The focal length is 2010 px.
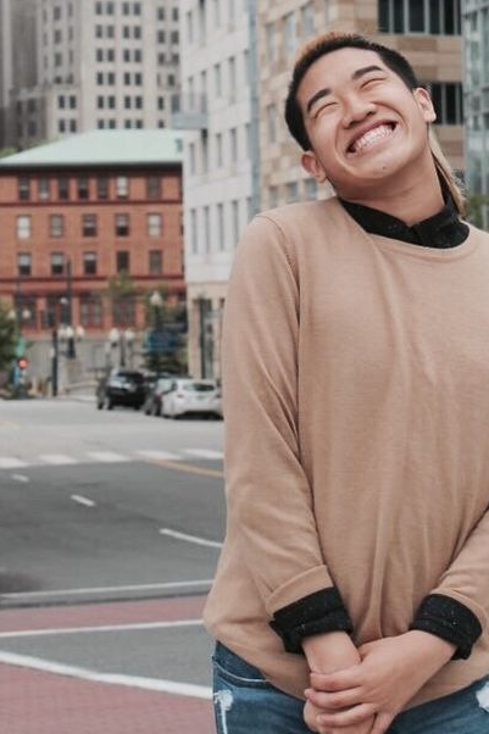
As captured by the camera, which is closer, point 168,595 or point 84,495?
point 168,595

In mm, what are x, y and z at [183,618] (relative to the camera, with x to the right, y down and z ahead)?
(-488, 1994, 16176)

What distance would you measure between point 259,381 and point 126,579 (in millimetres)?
16600

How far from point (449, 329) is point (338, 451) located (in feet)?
0.94

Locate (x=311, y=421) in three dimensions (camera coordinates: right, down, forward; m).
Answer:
(0.11, 0.09, 3.48)

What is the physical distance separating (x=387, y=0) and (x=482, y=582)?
6770 centimetres

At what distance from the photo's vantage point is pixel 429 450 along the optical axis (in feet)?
11.4

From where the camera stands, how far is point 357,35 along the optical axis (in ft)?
12.1

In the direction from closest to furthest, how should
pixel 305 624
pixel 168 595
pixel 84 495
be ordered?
pixel 305 624
pixel 168 595
pixel 84 495

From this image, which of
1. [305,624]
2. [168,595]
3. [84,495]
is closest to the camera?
[305,624]

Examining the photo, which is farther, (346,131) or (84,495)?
(84,495)

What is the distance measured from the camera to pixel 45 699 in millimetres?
11986

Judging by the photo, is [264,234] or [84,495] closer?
[264,234]

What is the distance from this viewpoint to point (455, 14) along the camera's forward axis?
232ft

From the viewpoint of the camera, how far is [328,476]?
347 centimetres

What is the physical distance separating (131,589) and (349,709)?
1549 centimetres

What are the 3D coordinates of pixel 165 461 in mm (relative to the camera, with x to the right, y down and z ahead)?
(-1583, 1877, 40313)

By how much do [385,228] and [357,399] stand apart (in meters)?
0.34

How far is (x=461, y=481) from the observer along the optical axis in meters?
3.50

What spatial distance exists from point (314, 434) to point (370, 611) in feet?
1.02

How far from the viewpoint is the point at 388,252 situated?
3.55 meters

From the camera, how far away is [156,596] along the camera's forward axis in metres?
18.2

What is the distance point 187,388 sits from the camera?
68.5m
